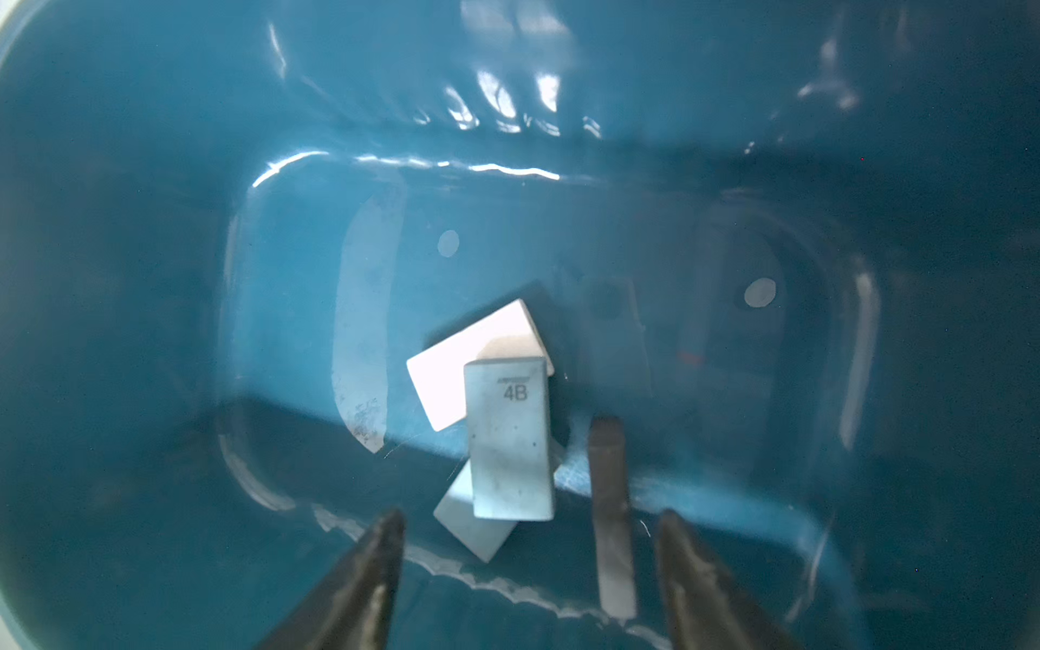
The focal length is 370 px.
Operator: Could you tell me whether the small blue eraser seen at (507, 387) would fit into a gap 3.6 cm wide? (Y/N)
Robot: Y
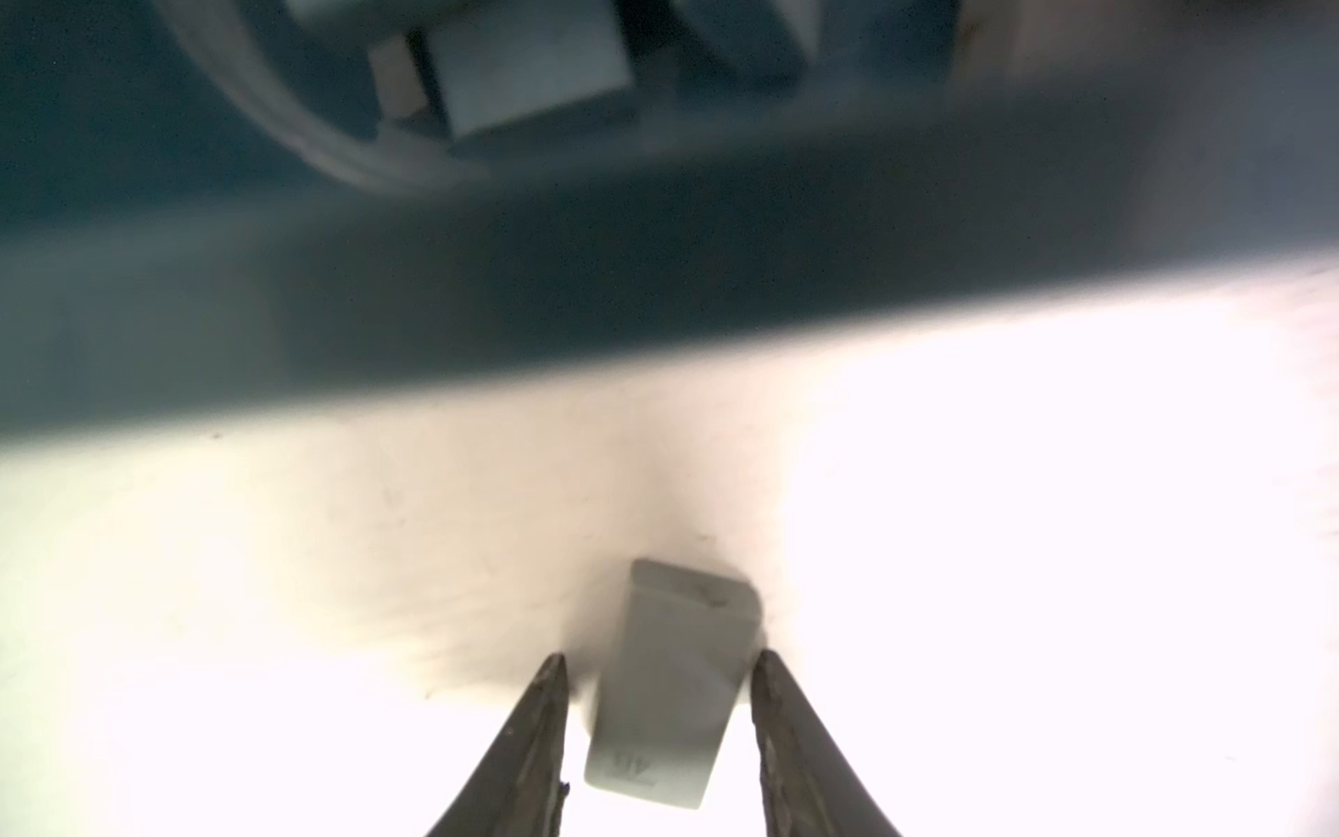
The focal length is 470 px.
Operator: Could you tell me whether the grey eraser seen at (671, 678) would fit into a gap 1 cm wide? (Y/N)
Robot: N
